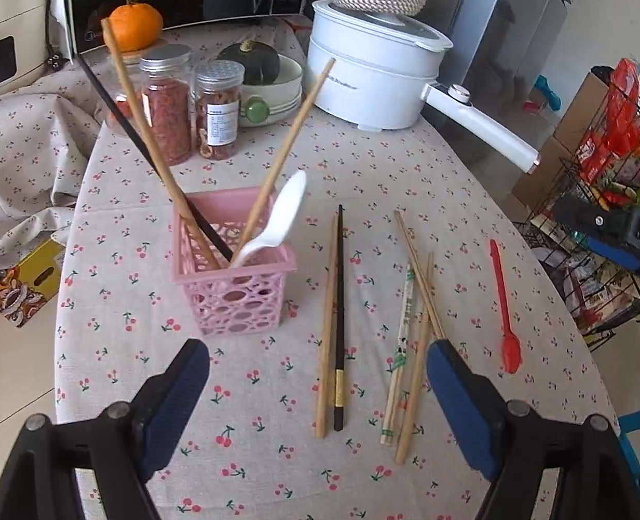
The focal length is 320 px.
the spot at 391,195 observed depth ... 41 centimetres
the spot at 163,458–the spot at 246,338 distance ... 20 centimetres
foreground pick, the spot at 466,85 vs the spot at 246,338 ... the spot at 246,338
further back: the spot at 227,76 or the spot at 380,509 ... the spot at 227,76
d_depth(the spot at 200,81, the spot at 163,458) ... 23 centimetres
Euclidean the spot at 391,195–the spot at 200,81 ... 28 centimetres
